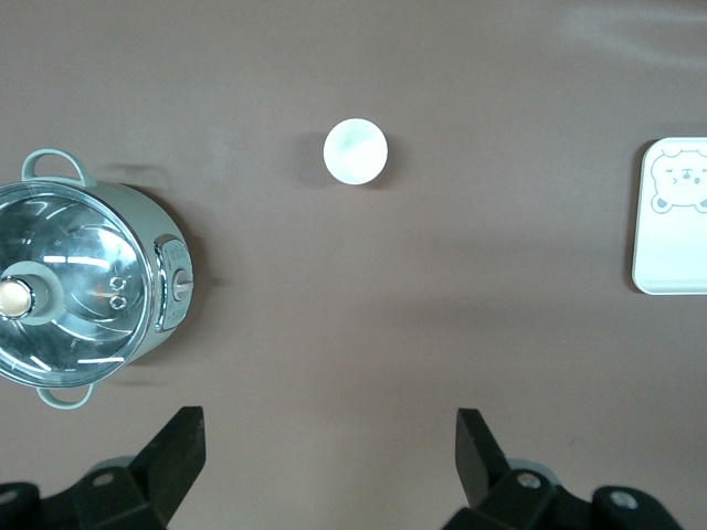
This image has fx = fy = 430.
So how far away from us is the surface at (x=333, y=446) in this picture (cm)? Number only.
66
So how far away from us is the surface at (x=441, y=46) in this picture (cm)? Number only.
58
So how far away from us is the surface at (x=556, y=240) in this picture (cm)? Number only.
61
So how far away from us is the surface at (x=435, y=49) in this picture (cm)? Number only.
58
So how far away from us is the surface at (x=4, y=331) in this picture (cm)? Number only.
51
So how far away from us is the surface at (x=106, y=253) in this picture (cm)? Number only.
54
